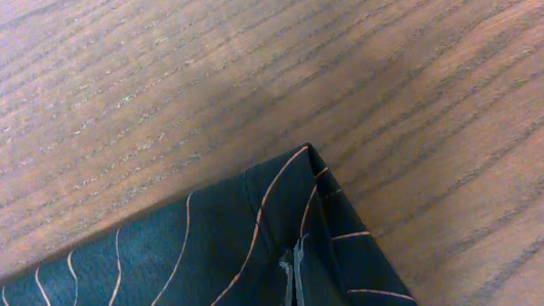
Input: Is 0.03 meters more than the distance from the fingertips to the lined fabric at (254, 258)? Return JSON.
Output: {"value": true}
